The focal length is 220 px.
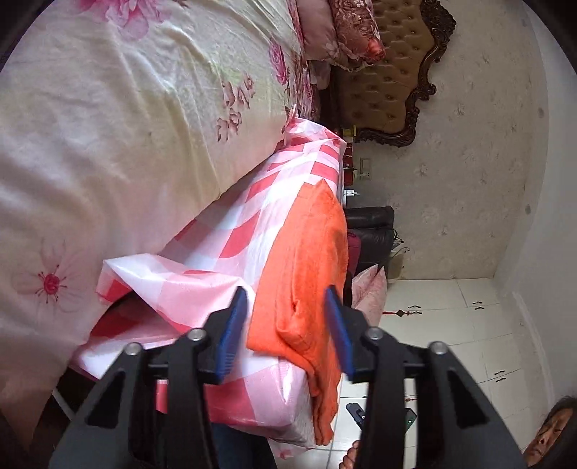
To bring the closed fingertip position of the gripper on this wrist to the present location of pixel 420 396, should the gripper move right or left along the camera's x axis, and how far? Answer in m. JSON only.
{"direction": "right", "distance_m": 0.050}

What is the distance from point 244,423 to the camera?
2.98 inches

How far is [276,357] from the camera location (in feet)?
0.327

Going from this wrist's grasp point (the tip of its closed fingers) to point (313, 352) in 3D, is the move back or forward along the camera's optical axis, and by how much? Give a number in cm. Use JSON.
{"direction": "back", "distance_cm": 2.6}

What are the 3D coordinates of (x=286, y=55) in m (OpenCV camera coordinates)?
(-0.005, -0.509, 0.467)

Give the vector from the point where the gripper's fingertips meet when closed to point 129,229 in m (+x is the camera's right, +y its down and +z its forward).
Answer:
(-0.118, -0.040, 0.005)

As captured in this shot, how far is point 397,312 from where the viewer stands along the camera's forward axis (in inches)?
68.46

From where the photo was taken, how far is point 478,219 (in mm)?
1522

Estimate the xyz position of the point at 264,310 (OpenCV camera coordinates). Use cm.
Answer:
(-1.3, 4.1, 11.9)

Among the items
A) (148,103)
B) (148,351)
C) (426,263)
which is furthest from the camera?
(426,263)

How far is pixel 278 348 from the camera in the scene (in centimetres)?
10.1

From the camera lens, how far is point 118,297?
131mm

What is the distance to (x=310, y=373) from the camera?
9.9cm

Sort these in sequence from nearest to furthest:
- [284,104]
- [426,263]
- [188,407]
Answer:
[188,407]
[284,104]
[426,263]

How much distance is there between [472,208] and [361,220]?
1162 millimetres

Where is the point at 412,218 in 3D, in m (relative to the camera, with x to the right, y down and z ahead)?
(1.081, -0.163, 1.715)

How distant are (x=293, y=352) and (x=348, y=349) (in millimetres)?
36

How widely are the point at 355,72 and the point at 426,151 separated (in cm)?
80.0

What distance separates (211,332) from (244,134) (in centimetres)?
30.1

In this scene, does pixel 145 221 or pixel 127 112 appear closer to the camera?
pixel 127 112

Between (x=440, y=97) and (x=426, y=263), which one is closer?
(x=440, y=97)

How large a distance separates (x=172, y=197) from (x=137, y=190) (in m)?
0.046

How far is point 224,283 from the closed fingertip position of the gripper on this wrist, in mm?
44

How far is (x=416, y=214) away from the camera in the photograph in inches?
66.43

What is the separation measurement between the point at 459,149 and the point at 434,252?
101.2cm

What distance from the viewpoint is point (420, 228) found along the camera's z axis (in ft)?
5.724

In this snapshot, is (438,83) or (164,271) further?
(438,83)
